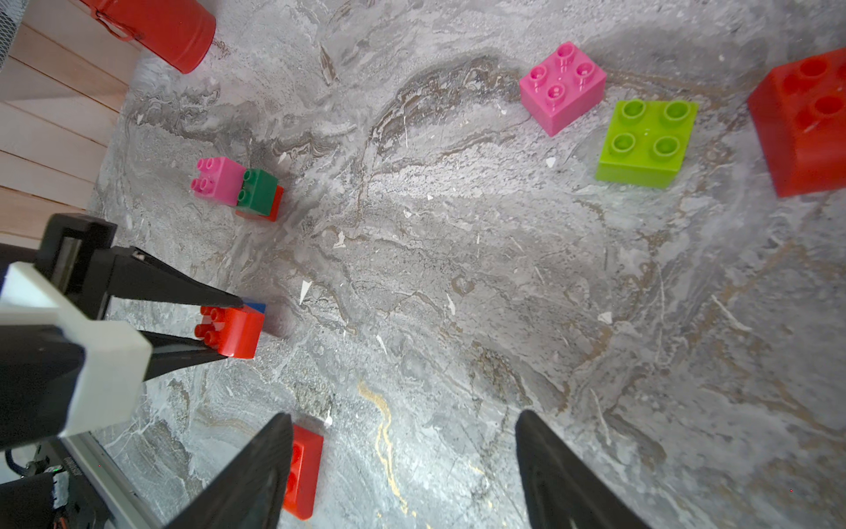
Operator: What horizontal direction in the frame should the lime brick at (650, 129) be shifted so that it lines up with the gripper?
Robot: Left
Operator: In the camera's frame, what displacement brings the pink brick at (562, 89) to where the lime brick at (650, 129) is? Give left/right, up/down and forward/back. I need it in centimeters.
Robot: 3.2 cm right, 2.8 cm down, 1.9 cm back
